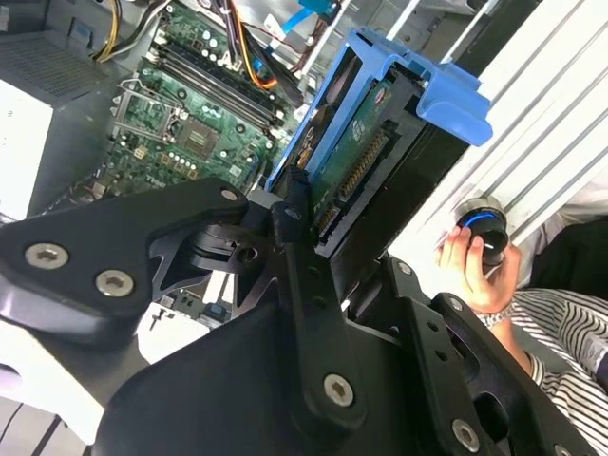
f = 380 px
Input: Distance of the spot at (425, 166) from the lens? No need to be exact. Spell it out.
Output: eleven centimetres
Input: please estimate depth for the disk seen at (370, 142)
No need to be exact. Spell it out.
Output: eleven centimetres
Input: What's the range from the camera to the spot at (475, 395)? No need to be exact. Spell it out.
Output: ten centimetres
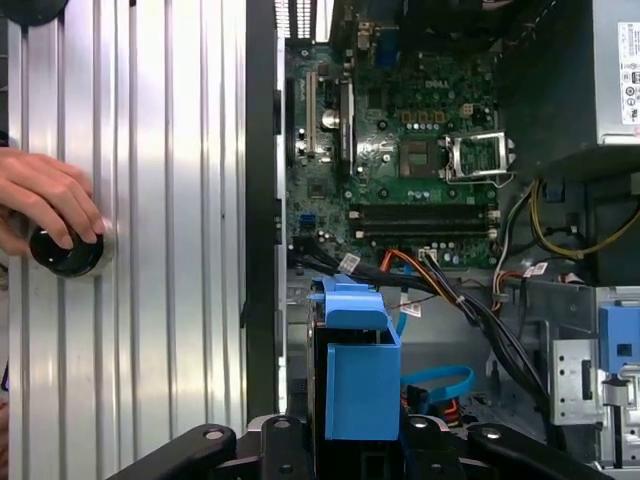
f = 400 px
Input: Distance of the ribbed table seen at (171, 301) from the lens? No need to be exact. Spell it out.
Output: forty-four centimetres
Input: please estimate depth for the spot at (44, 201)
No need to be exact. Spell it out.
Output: thirty-seven centimetres
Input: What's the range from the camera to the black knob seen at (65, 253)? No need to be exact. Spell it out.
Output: thirty-nine centimetres
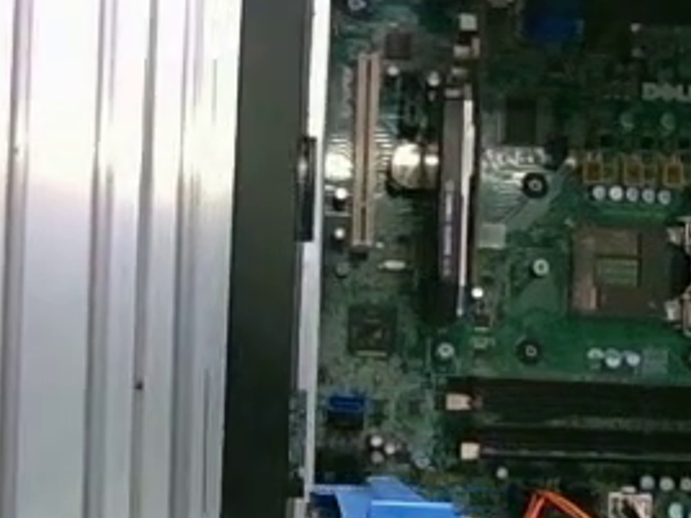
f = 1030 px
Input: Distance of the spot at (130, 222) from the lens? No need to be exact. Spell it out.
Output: forty-eight centimetres
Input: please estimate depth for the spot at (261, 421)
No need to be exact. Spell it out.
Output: twenty-nine centimetres
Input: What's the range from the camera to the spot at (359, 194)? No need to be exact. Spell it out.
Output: forty-five centimetres
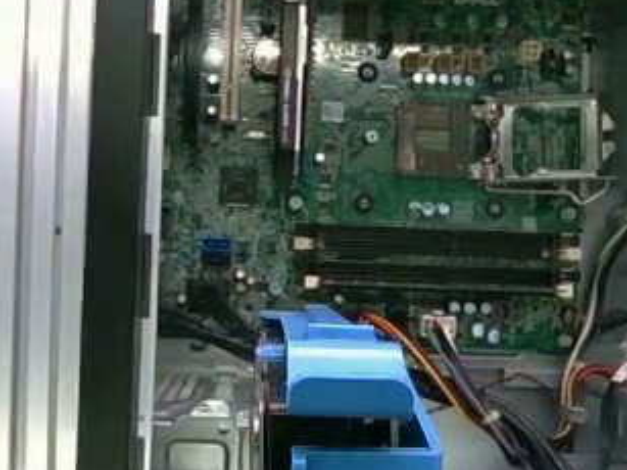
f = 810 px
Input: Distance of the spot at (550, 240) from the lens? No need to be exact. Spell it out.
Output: forty-six centimetres
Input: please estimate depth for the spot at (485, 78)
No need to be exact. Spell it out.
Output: forty-seven centimetres
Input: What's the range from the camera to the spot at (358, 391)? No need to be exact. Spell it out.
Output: eleven centimetres
